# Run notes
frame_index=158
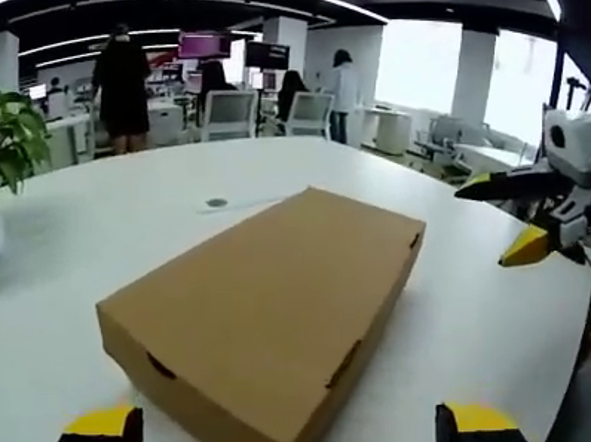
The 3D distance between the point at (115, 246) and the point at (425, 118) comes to 5.423 m.
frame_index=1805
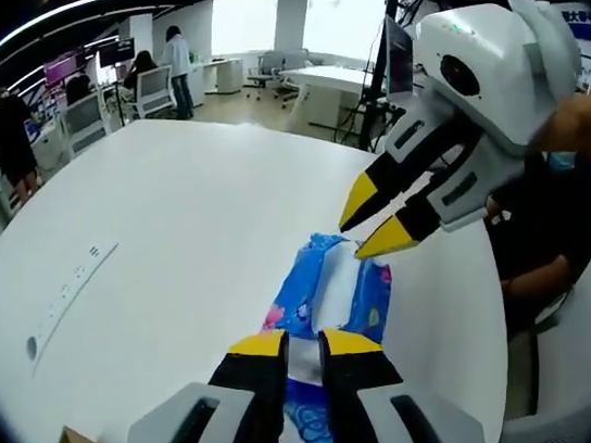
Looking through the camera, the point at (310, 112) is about 2.466 m away.
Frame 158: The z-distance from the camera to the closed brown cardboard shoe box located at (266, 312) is 0.189 m.
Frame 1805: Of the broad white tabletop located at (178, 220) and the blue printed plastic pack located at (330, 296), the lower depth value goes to the blue printed plastic pack.
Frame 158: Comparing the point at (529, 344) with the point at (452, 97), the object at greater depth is the point at (452, 97).
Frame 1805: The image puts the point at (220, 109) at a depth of 3.296 m.
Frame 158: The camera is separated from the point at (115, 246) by 0.414 m.
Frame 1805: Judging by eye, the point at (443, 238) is 0.312 m from the camera.
